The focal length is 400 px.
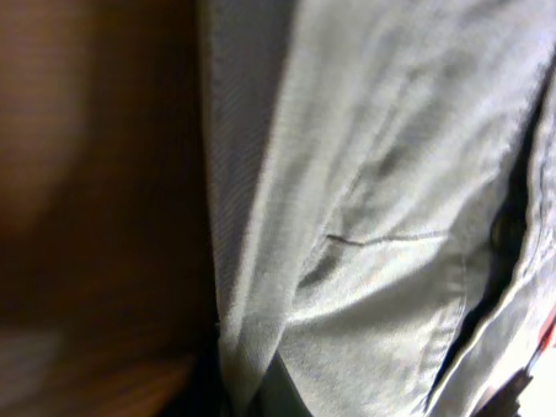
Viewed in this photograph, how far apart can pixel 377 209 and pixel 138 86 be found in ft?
0.30

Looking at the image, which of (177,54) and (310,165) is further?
(310,165)

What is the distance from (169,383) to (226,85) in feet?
0.24

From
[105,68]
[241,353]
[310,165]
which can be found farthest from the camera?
[310,165]

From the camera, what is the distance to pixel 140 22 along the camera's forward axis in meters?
0.06

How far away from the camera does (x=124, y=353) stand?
0.278 ft

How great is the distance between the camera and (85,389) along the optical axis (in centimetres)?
8.2

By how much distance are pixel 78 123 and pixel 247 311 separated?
0.06m

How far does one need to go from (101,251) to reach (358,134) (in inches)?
2.98

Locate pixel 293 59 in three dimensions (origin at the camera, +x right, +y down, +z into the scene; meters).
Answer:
(0.003, -0.033, 0.088)

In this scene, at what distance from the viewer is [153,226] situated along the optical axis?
0.08m

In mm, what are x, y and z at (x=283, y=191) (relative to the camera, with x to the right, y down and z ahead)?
(1, -4, 99)

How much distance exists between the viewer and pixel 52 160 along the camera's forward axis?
5.8 cm

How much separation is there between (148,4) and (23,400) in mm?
76

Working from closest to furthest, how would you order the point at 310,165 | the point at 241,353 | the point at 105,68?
the point at 105,68 → the point at 241,353 → the point at 310,165

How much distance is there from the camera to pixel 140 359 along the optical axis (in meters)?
0.09

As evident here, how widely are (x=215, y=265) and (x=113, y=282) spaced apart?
0.92 inches

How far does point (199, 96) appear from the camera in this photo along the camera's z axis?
7.2 cm

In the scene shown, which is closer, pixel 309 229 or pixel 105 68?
pixel 105 68

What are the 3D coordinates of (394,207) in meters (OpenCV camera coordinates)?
(0.039, 0.000, 0.140)

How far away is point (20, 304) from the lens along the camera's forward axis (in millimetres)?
64

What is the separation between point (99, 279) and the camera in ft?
0.24

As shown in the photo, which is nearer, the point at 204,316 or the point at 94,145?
the point at 94,145
